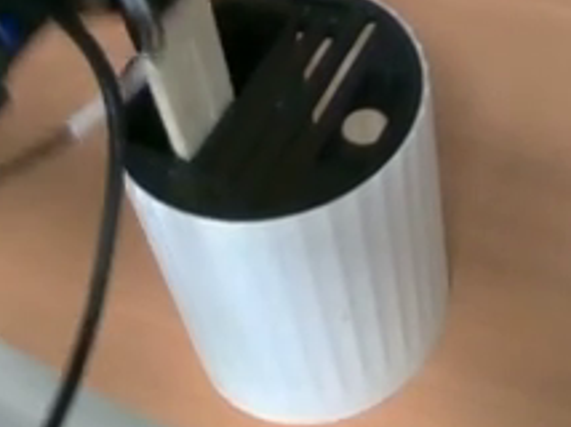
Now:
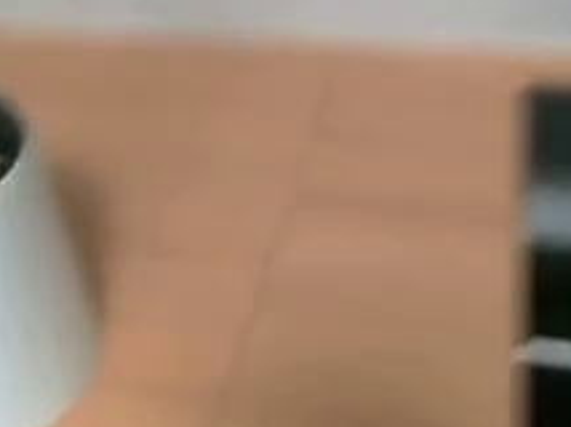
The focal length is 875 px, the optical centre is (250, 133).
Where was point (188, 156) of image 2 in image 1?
[556, 37]
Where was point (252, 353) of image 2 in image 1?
out of view
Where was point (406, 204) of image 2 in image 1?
out of view
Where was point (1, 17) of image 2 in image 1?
out of view
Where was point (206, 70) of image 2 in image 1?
out of view
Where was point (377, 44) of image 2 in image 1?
out of view
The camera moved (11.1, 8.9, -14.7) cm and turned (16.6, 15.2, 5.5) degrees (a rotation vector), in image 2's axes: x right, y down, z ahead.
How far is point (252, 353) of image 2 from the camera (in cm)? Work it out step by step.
In image 1: out of view, so can't triangulate
Depth ≈ 62.7 cm
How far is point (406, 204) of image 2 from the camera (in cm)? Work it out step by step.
In image 1: out of view, so can't triangulate
Depth ≈ 74.5 cm
